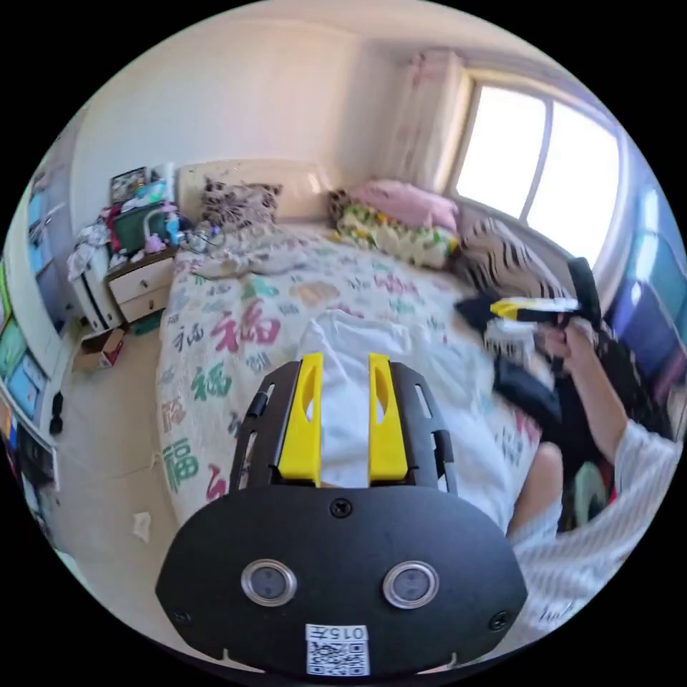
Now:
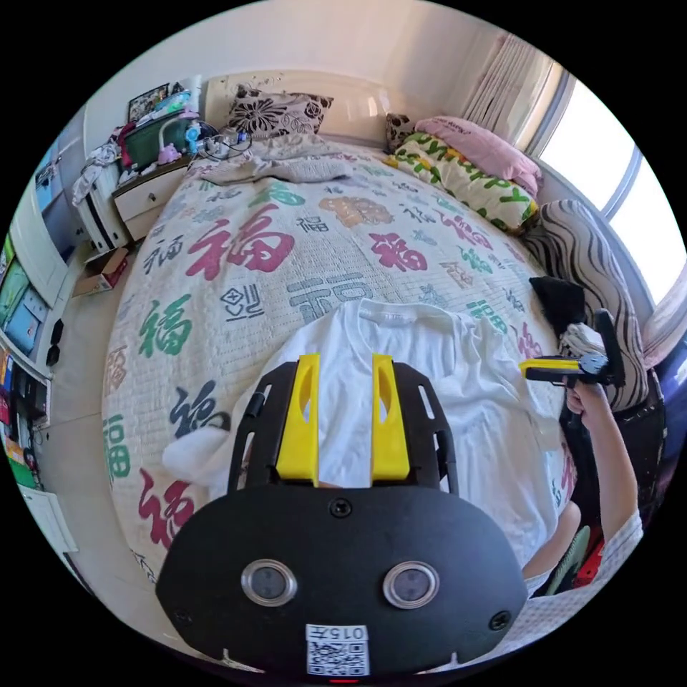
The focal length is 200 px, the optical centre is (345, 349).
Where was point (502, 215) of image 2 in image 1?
[427, 258]
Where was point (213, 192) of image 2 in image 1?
[208, 287]
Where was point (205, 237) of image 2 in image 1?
[219, 325]
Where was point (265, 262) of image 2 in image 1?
[267, 339]
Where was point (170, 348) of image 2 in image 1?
[220, 394]
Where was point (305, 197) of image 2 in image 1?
[278, 288]
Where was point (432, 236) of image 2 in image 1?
[368, 298]
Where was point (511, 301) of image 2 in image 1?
[432, 328]
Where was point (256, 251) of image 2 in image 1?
[259, 333]
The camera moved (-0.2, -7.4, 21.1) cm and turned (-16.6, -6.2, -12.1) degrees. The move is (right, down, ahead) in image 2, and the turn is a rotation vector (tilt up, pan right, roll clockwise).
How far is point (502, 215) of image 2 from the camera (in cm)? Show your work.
Match in image 1: (427, 258)
Lens distortion: too large to triangulate
Depth by eye ~ 66.0 cm
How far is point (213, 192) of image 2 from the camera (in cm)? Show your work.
Match in image 1: (208, 287)
Lens distortion: too large to triangulate
Depth by eye ~ 42.5 cm
